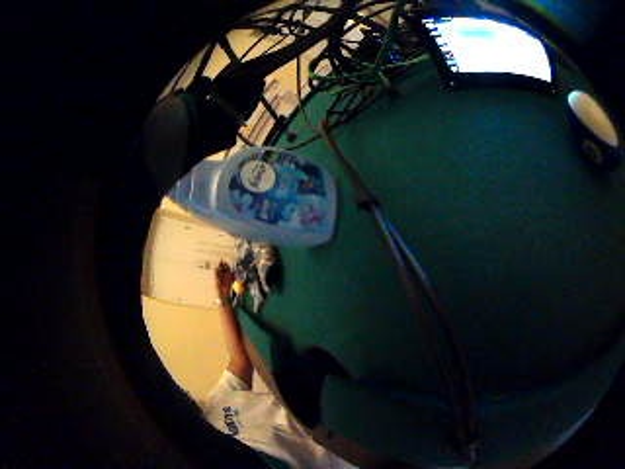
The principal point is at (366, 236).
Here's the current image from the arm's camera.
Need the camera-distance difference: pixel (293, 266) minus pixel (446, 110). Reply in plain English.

Roughly 10.7 centimetres farther from the camera.

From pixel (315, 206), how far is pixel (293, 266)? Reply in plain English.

Estimated: 11.5 centimetres.

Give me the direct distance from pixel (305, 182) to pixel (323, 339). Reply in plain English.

Around 15.8 centimetres.

